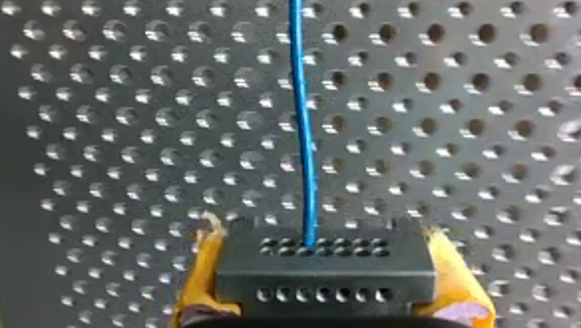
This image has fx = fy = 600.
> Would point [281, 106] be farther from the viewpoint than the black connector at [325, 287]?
Yes.
